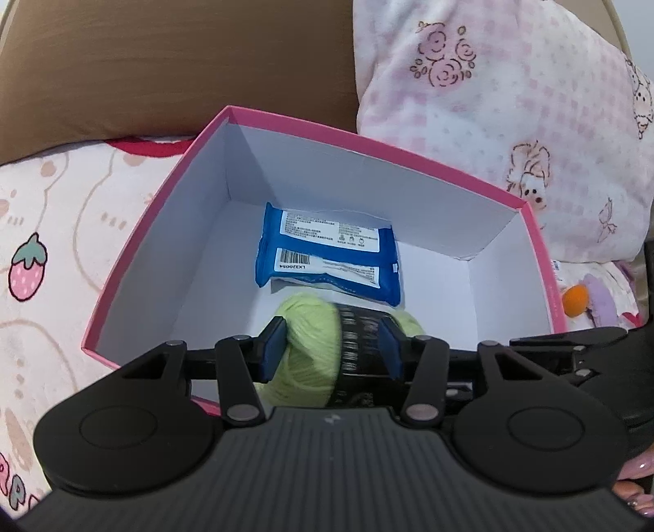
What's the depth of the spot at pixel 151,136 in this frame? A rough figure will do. The spot at pixel 151,136 sits 0.32 m from the camera.
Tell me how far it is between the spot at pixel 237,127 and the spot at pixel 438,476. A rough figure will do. The spot at pixel 438,476 lies at a distance from the spot at pixel 237,127 of about 0.25 m.
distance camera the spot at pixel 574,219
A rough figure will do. From the viewpoint of this photo, the spot at pixel 574,219 is 0.33 m away.
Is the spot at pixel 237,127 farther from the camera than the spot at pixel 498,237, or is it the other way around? Between the spot at pixel 237,127 and the spot at pixel 498,237, the greater distance from the camera belongs to the spot at pixel 498,237.
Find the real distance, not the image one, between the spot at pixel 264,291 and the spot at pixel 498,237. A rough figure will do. The distance separating the spot at pixel 264,291 and the spot at pixel 498,237 is roughly 0.23 m.
